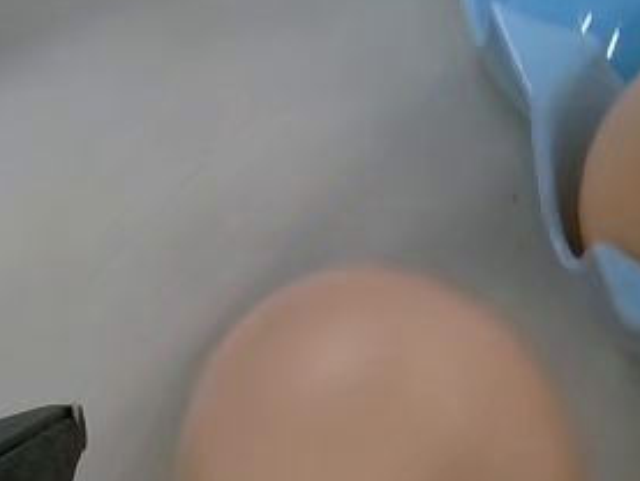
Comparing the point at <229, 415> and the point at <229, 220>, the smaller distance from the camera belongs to the point at <229, 415>.
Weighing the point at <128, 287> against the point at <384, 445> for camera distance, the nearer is the point at <384, 445>.
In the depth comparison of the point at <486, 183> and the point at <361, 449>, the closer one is the point at <361, 449>.
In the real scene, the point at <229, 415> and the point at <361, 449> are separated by 0.017 m, point to point.
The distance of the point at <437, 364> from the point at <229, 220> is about 0.068 m.
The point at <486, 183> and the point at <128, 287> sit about 0.064 m from each other.
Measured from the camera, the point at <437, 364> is 0.104 m away.
